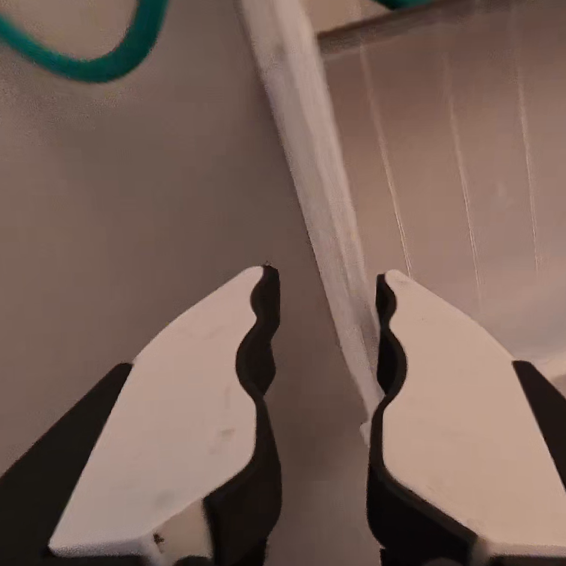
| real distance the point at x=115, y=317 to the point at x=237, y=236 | 6 centimetres |
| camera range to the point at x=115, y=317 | 20 centimetres |
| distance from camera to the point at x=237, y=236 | 21 centimetres |
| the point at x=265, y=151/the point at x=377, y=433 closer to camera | the point at x=377, y=433 |
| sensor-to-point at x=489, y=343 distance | 9 centimetres |
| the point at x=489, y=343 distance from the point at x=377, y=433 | 3 centimetres |
